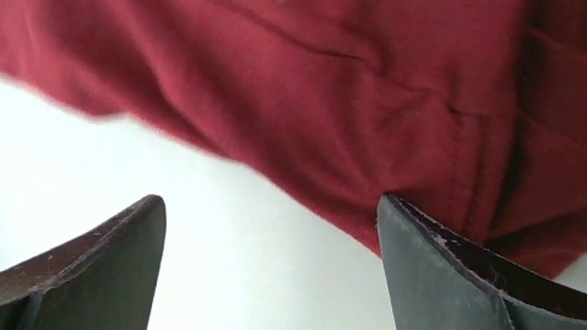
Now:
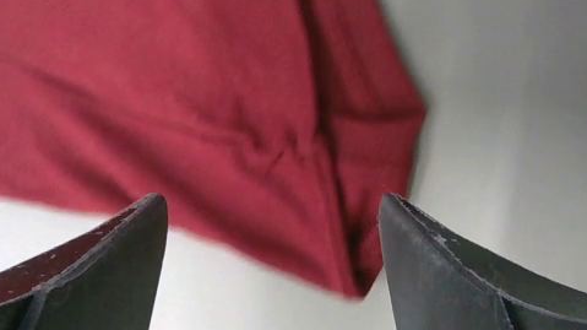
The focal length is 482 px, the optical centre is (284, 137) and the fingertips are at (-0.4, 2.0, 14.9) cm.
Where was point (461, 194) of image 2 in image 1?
out of view
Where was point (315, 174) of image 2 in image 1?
[477, 143]
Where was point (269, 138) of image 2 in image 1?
[411, 69]
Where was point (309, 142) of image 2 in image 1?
[482, 96]
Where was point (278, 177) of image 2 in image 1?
[408, 125]
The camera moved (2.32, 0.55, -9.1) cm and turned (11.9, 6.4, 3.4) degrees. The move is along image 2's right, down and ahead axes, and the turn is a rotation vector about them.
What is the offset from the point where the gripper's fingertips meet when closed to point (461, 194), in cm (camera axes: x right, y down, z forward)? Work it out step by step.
Same point in image 1: out of view, so can't triangulate
Depth by eye ≈ 18.9 cm
Right of the camera = (x − centre x) × depth / focal length = (461 − 284) × 18.9 / 482 = 6.9 cm
Down from the camera = (y − centre y) × depth / focal length = (194 − 137) × 18.9 / 482 = 2.2 cm
From the fingertips = (right, down, depth) − fingertips = (6.9, 2.2, 18.9) − (-0.4, 2.0, 14.9) = (7.3, 0.2, 4.0) cm
Between the fingers? no
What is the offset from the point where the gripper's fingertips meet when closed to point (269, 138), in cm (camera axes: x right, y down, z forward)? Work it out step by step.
Same point in image 1: (411, 69)
Lens distortion: small
Without the rotation = (411, 69) rotated by (-11.9, -6.4, -3.4) degrees = (353, 164)
Shift in x = 353 − 269 = 84 px
Pixels from centre = 353 − 284 = 69 px
Depth = (focal length × move right − pixels from centre × move ahead) / shift = (482 × 2.32 − 69 × (-9.1)) / 84 = (1118.24 − (-627.9)) / 84 = 1746.14 / 84 = 20.8 cm
Right of the camera = (x − centre x) × depth / focal length = (269 − 284) × 20.8 / 482 = -0.6 cm
Down from the camera = (y − centre y) × depth / focal length = (138 − 137) × 20.8 / 482 = 0.0 cm
From the fingertips = (right, down, depth) − fingertips = (-0.6, 0.0, 20.8) − (-0.4, 2.0, 14.9) = (-0.2, -2.0, 5.9) cm
Between the fingers? no
